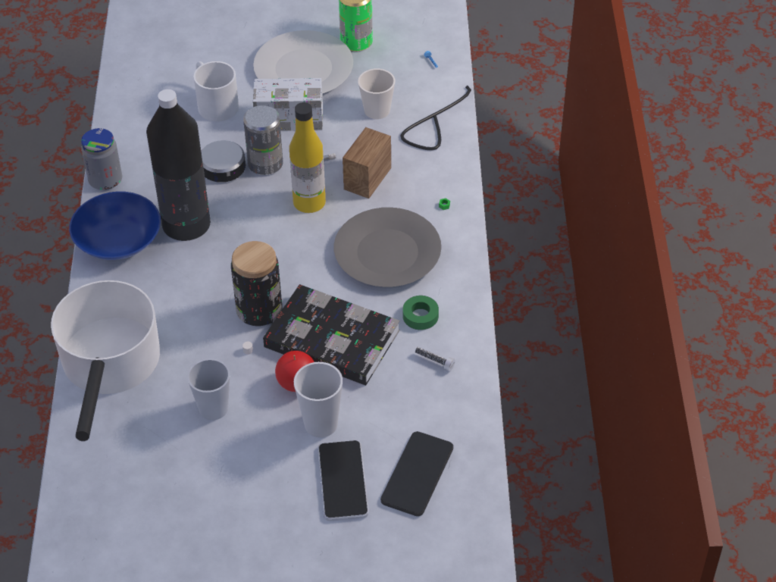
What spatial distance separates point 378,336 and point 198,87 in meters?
0.665

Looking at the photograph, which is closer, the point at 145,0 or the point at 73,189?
the point at 145,0

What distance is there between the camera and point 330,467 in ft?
8.327

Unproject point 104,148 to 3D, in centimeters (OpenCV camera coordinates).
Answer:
(-51.0, -25.6, 287.9)

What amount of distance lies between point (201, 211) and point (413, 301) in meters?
0.417

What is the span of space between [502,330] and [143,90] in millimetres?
1057

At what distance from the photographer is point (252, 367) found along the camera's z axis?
2.682m

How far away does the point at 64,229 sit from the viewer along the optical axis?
3.926 meters

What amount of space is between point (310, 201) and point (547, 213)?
118.7 cm

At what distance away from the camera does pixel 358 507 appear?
8.167ft

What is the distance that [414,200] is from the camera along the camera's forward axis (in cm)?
293.2

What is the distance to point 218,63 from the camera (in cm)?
306.2

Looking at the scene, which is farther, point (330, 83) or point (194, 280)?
point (330, 83)

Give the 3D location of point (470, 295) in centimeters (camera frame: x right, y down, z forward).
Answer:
(14.4, 0.7, 278.2)

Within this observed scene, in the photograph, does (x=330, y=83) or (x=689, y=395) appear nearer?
(x=689, y=395)

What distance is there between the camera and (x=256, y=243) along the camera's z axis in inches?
105.35

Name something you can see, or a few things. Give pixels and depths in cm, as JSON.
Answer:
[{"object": "plate", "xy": [387, 246], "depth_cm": 285.3}, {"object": "block", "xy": [367, 162], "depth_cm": 288.0}]

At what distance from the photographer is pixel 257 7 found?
3.295m
